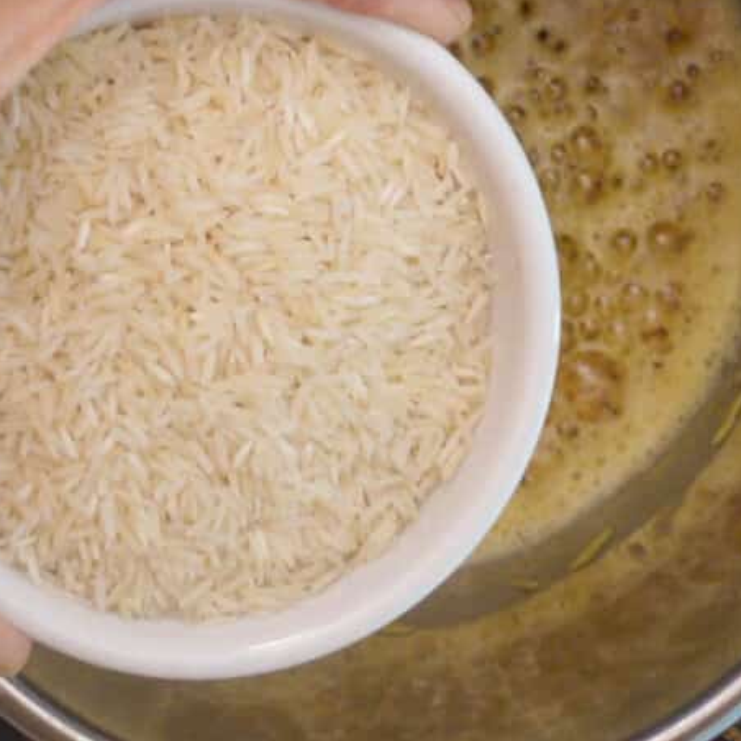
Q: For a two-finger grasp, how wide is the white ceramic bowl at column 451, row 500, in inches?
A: 4.9 inches
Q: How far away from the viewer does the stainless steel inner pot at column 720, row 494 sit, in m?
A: 0.575 metres
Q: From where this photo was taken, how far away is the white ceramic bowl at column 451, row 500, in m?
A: 0.506 metres
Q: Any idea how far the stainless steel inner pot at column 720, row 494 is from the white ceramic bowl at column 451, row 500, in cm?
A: 9.2 centimetres
